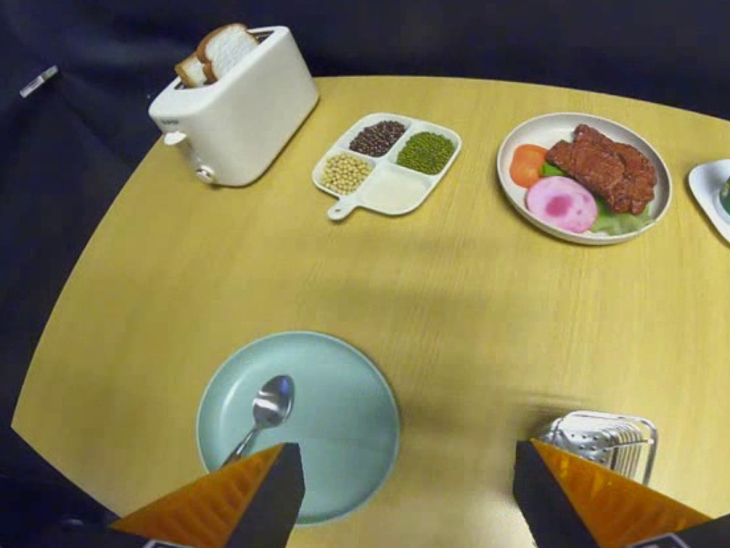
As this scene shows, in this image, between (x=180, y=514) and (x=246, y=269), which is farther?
(x=246, y=269)

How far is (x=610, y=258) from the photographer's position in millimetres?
396

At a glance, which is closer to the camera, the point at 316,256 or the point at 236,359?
the point at 236,359

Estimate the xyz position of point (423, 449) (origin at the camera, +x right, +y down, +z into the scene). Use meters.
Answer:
(0.049, 0.177, 0.350)

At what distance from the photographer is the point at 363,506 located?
0.31 meters

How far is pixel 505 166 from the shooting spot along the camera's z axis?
482 millimetres

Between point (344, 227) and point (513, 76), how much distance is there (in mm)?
405

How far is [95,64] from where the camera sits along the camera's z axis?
0.71m

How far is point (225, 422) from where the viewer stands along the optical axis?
0.40 metres

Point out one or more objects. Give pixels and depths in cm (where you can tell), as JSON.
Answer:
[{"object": "shiny metal spoon", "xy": [266, 412], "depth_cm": 40.0}, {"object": "silver wire cutlery holder", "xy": [603, 442]}, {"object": "pale green round plate", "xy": [348, 414], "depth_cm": 38.1}]

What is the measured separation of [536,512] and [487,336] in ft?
0.95

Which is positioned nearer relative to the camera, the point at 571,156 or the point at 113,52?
the point at 571,156

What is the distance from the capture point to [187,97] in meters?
0.48

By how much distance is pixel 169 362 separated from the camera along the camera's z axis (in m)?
0.47

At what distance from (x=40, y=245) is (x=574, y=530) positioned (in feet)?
3.92

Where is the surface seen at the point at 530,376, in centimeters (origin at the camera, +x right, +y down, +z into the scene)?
(14.8, 10.6, 35.9)

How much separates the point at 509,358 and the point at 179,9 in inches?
32.09

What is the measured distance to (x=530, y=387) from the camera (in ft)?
1.16
